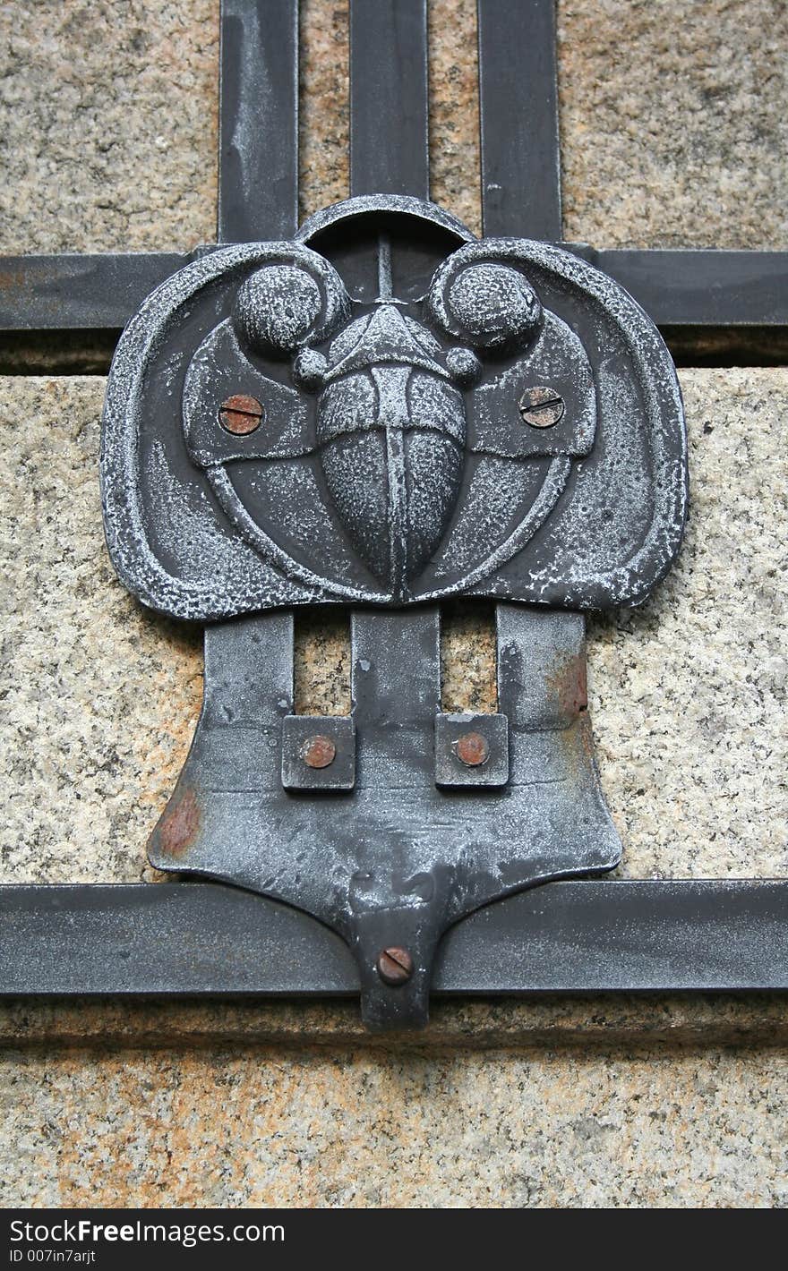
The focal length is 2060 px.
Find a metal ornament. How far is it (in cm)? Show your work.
Location: (388, 514)
Endpoints: (388, 1022), (394, 196)
Size in pixels = sqrt((394 - 388)**2 + (1022 - 196)**2) = 826 px
Real size ~ 26.0 cm
Depth = focal length * real size / size in pixels = 2060 * 26.0 / 826 = 64.8 cm
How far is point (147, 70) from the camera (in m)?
0.718
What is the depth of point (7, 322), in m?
0.682
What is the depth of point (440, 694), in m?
0.644
